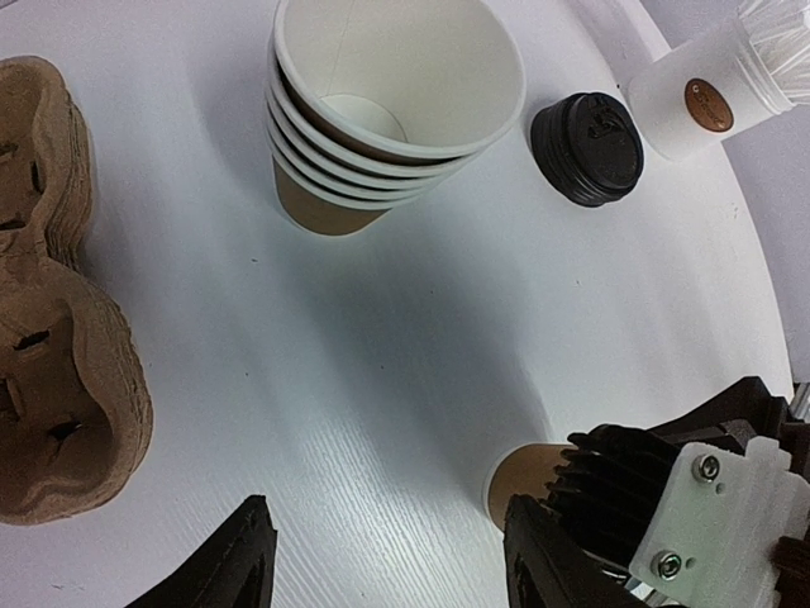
closer to fingertips, the brown oval label seen at (706, 107) vs the black lid seen at (586, 142)	The black lid.
